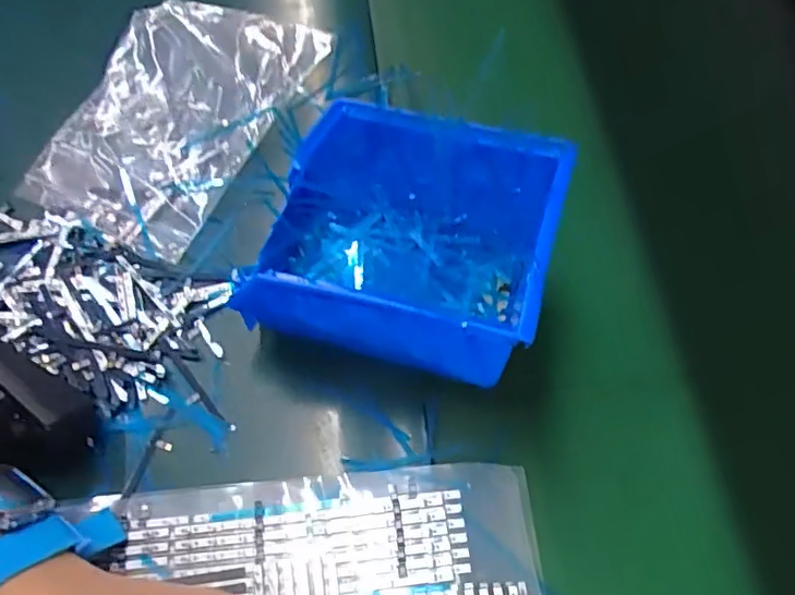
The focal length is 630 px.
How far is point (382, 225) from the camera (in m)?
0.271
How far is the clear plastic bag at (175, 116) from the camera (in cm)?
39.7
